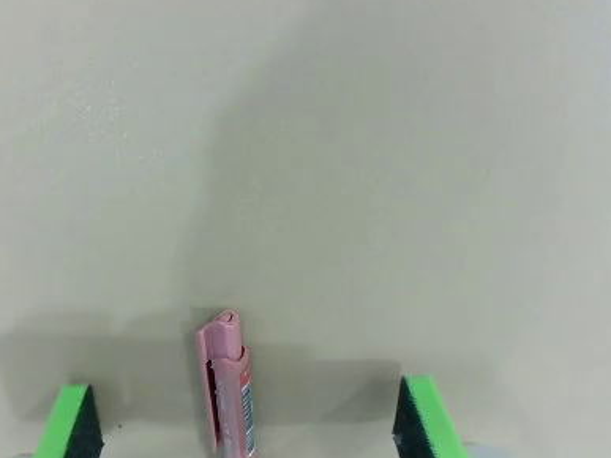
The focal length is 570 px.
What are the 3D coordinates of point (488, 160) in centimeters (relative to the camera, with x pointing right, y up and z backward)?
(4.4, 1.6, -13.1)

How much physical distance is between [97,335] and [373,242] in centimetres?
7.2

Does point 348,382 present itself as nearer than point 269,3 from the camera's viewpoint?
No

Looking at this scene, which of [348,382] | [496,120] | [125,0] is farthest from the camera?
[348,382]

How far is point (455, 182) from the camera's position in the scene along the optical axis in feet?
0.433

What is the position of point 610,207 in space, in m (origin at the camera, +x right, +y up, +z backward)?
(0.084, 0.006, -0.142)

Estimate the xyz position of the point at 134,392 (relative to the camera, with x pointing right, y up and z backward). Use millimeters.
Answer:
(-45, -44, -144)

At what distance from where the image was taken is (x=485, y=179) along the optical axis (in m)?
0.133

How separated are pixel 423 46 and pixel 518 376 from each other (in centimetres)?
10.1

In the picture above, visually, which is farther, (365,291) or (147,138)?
(365,291)

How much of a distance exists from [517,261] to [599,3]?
0.069 m

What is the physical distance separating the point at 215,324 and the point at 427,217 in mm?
57

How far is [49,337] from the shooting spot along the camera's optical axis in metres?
0.134

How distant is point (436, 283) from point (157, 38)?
0.290ft

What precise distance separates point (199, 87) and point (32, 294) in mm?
65

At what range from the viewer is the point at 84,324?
0.438 ft

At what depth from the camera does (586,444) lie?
18.1 centimetres

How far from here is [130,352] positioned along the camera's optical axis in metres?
0.139

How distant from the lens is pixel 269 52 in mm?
114

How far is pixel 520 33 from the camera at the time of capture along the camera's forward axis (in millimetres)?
120

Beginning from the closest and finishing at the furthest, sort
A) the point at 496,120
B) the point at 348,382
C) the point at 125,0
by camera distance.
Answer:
the point at 125,0
the point at 496,120
the point at 348,382

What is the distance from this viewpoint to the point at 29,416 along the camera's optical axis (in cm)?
14.3

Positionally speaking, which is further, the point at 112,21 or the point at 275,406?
the point at 275,406
